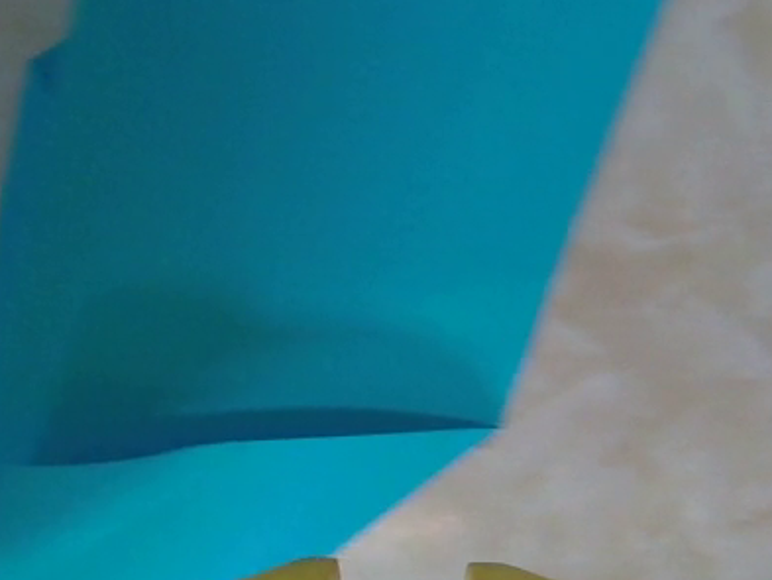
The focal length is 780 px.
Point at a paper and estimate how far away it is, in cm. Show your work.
Position in the image: (315, 193)
Endpoints: (3, 208), (503, 402)
Size in pixels = √((503 - 3)² + (402 - 208)²) = 536 px
True size ≈ 9.5 cm
Distance from the camera = focal length · true size / size in pixels = 780 · 9.5 / 536 = 13.8 cm
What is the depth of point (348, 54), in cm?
12.6
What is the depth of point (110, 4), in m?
0.111
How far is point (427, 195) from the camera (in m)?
0.138
